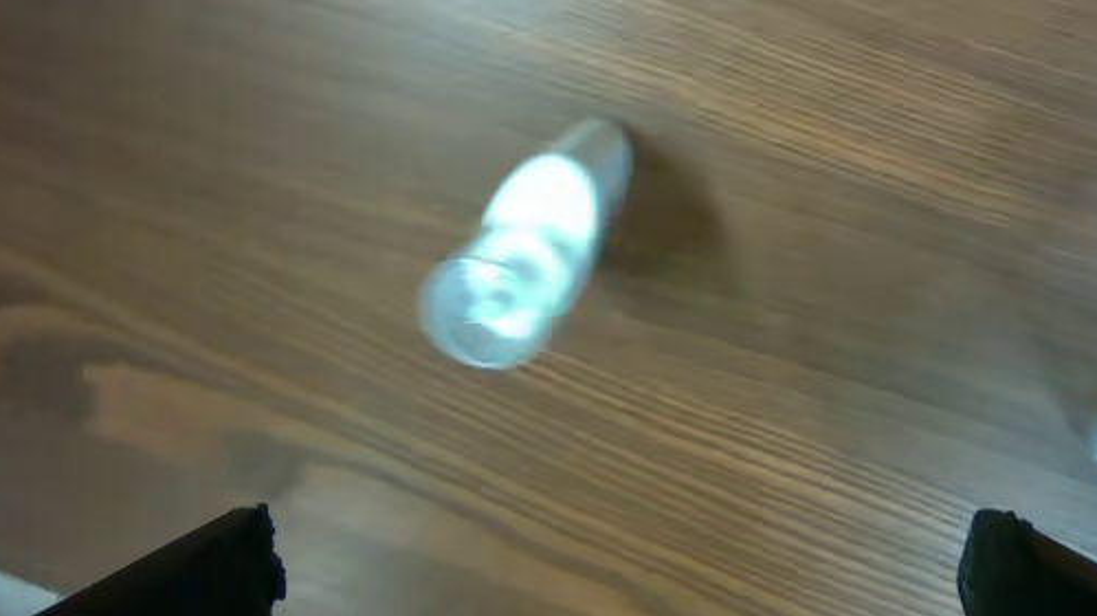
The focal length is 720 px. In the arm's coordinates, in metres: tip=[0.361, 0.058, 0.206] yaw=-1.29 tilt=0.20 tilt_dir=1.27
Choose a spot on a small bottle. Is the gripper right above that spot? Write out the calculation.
Small bottle: pixel (524, 249)
Where the gripper would land: (709, 196)
Gap right in the image ≈ -0.046 m
Gap up in the image ≈ 0.008 m (measured in the arm's xy plane; from this camera angle, the point appears below the landing spot)
Image right, in the arm's axes = (cos(yaw), sin(yaw)) = (cos(-1.29), sin(-1.29)) = (0.277, -0.961)
Image up, in the arm's axes = (-sin(yaw), cos(yaw)) = (0.961, 0.277)
Move = gap right × image right + gap up × image up = -0.046 × (0.277, -0.961) + 0.008 × (0.961, 0.277) = (-0.005, 0.046) m
Target = tip + move = (0.361, 0.058) + (-0.005, 0.046) = (0.356, 0.104) m
Distance to move = √((-0.005)² + 0.046²) = 0.046 m
Lined up (within 0.02 m)? 0.046 ≥ 0.02, so no
